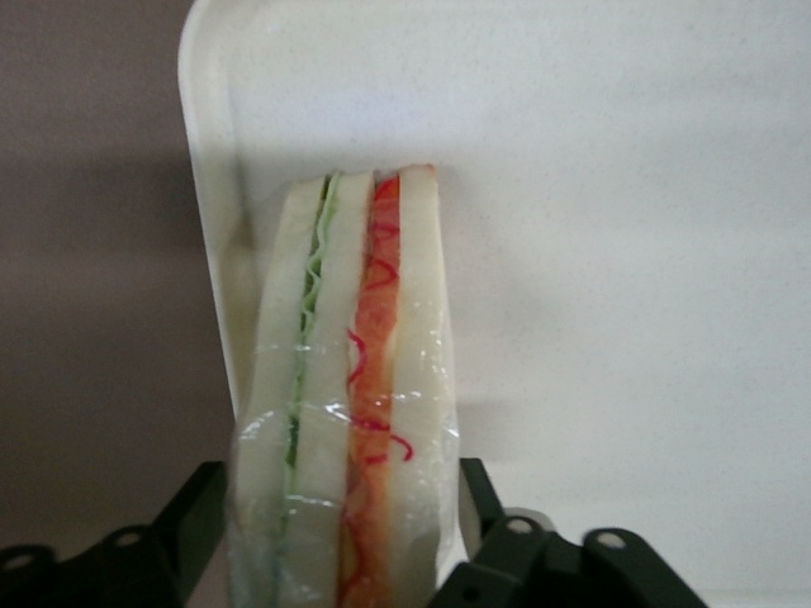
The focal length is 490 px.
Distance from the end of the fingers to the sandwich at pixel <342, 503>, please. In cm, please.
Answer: 5.6 cm
